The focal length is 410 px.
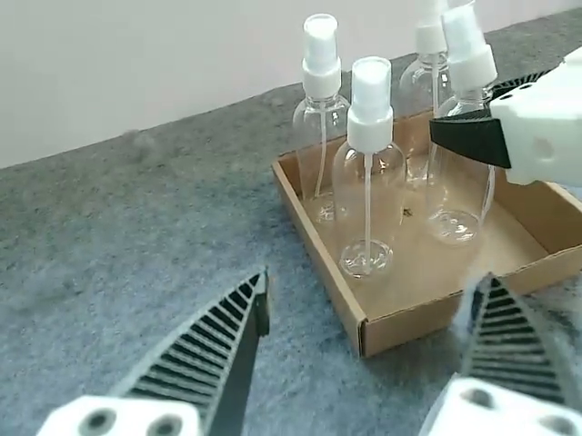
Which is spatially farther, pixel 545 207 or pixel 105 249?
pixel 105 249

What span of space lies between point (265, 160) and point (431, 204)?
15.5 centimetres

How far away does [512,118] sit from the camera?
165mm

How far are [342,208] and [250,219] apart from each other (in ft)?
0.352

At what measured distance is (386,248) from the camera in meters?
0.268

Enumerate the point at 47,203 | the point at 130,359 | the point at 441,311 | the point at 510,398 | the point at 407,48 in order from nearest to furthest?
the point at 510,398
the point at 441,311
the point at 130,359
the point at 47,203
the point at 407,48

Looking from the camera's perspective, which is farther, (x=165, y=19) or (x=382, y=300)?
(x=165, y=19)

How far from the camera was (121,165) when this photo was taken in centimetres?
39.6

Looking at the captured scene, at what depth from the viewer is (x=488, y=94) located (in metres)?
0.221

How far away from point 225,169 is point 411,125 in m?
0.166

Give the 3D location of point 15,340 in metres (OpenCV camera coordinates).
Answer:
(-0.181, 0.081, 0.270)

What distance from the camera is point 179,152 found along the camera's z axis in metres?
0.402

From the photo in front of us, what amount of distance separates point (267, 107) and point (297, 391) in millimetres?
304

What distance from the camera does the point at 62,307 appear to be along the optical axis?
0.933ft

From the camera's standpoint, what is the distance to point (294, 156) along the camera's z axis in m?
0.305

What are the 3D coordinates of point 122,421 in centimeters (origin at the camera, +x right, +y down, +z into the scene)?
(-3.0, 3.6, 7.3)

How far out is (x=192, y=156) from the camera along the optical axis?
39.3 centimetres

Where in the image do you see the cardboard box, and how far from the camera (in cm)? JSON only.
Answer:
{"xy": [427, 319], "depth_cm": 22.0}
